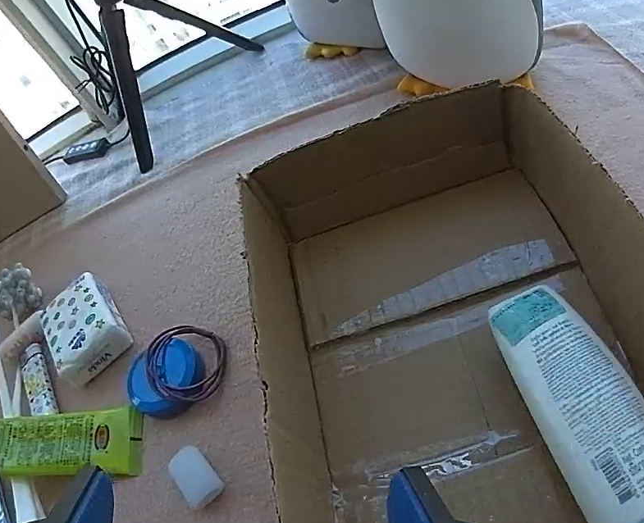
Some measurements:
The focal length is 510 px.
The estimated distance from the sunscreen bottle at pixel (592, 430) to the cardboard box at pixel (286, 414) is 12.5cm.
The distance separating the spot at pixel (576, 455) and the spot at pixel (250, 420) is roughly 16.7cm.
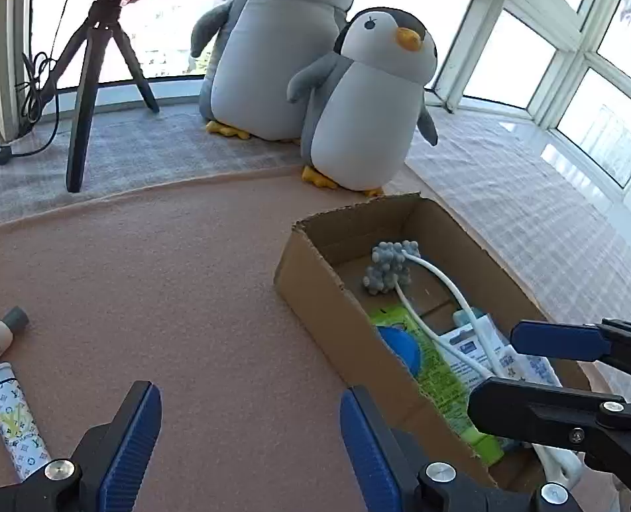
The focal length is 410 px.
The estimated distance from the patterned lighter at pixel (16, 424) to the spot at pixel (424, 332) is 30.0cm.
The distance separating the spot at pixel (509, 457) and the spot at pixel (422, 237) is roughly 22.2cm.
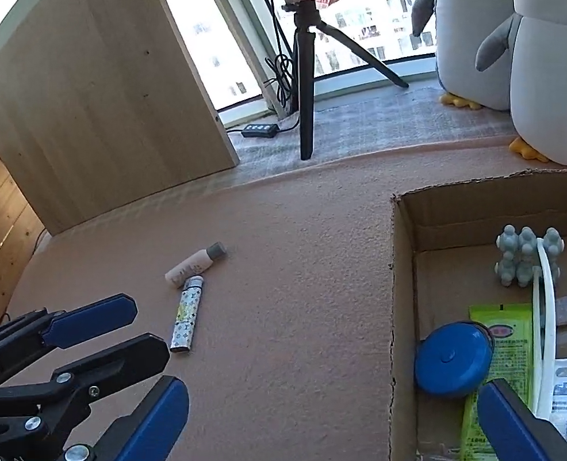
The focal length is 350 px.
The estimated distance from the grey knobbed massager at pixel (525, 256) to the wooden board at pixel (99, 81) is 56.7cm.
The distance separating the blue round disc at pixel (453, 360) and the patterned lighter at pixel (188, 314) is roughly 24.3cm.
